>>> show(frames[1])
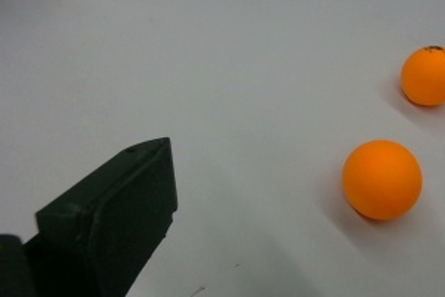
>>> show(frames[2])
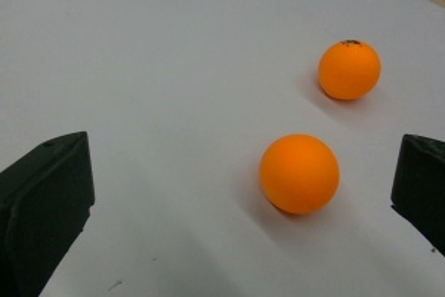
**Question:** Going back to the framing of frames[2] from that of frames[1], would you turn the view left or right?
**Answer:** right

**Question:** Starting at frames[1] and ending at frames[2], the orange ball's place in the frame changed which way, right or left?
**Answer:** left

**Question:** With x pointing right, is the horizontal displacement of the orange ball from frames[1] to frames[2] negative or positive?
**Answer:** negative

